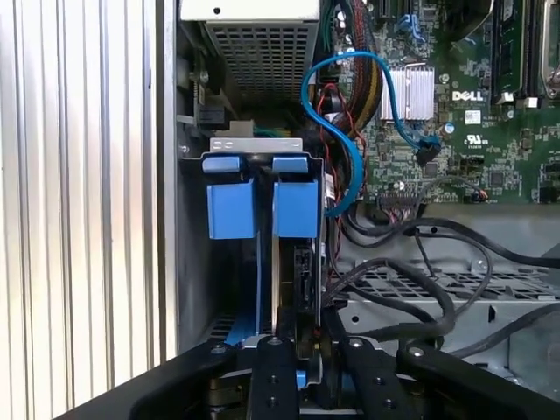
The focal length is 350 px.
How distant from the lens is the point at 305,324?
0.542 ft

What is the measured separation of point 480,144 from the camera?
0.297 m

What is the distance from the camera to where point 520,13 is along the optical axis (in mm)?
270

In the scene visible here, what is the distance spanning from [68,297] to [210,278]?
7.06 inches

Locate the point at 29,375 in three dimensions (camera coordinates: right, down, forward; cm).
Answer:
(-23.8, 15.3, 32.5)

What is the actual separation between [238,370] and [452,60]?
306mm

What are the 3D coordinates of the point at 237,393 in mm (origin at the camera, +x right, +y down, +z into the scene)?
(-12, 51, 99)

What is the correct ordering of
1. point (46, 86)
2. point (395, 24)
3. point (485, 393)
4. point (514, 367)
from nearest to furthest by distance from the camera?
point (485, 393) → point (514, 367) → point (395, 24) → point (46, 86)

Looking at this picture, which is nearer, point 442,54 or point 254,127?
point 254,127

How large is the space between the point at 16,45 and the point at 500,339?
0.456 meters

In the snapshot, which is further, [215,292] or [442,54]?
[442,54]

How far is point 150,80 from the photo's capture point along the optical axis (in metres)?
0.318

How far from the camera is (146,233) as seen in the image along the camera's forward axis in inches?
12.70

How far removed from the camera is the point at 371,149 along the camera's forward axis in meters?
0.298

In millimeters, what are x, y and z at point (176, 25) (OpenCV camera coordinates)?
(-47, -87, 158)

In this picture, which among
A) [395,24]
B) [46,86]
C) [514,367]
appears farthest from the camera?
[46,86]

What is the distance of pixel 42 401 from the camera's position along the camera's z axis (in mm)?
325

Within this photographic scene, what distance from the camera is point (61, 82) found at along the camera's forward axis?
317 mm

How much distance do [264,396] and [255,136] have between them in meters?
0.169

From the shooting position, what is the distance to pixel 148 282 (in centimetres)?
32.4

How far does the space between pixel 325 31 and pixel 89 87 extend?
219 mm

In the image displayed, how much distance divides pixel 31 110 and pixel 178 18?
0.247m

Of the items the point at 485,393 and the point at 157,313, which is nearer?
the point at 485,393
